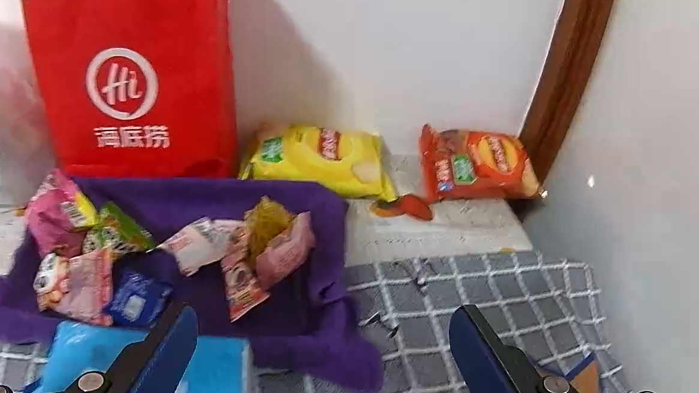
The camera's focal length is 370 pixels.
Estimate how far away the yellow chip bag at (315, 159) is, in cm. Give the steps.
True size ≈ 16.2 cm
Endpoints: (253, 153), (382, 167)
Size in pixels = √((382 − 253)² + (167 − 153)²) = 130 px
Depth = focal length × true size / size in pixels = 370 × 16.2 / 130 = 46.1 cm
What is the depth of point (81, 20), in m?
0.27
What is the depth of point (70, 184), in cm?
33.3
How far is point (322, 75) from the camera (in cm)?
46.2
